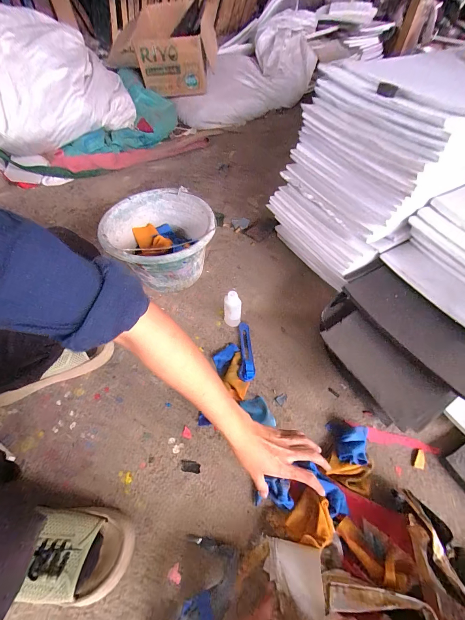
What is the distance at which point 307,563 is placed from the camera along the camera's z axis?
36.1 cm

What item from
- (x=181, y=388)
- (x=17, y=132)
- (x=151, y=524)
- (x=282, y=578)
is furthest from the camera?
(x=17, y=132)

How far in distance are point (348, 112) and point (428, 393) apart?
19.97 inches

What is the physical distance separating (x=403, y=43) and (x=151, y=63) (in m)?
1.512

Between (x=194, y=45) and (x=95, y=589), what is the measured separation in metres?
1.577

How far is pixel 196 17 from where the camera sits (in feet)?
4.099

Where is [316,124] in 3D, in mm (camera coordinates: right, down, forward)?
(167, -370, 529)

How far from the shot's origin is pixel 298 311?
0.629m

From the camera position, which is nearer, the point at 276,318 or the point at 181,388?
the point at 181,388

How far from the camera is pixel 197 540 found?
405 mm

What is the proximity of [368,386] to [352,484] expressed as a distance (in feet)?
0.517

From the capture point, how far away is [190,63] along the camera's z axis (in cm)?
111.3

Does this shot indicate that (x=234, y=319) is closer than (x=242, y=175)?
Yes

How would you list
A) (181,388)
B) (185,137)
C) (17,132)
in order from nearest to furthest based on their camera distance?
1. (181,388)
2. (17,132)
3. (185,137)

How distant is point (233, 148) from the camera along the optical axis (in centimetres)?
108.4

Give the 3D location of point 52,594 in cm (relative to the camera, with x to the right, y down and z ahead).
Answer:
(-23.1, 36.4, 33.9)

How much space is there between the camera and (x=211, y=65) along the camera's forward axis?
3.798 ft

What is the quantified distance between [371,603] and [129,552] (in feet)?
1.059

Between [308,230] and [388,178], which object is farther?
[308,230]

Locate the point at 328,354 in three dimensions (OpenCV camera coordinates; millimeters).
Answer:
(208, 96, 575)

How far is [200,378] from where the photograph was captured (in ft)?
1.013

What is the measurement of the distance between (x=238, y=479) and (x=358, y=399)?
10.55 inches

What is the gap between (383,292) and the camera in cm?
52.3
